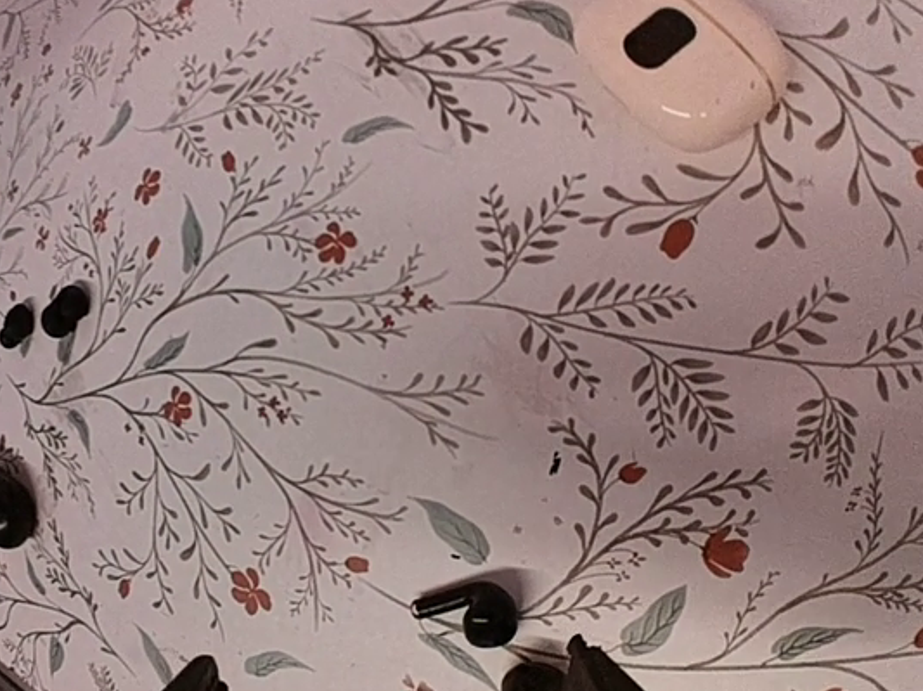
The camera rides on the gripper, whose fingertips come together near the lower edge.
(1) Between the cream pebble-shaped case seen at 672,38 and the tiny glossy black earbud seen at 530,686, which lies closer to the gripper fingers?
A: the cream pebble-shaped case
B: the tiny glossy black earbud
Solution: B: the tiny glossy black earbud
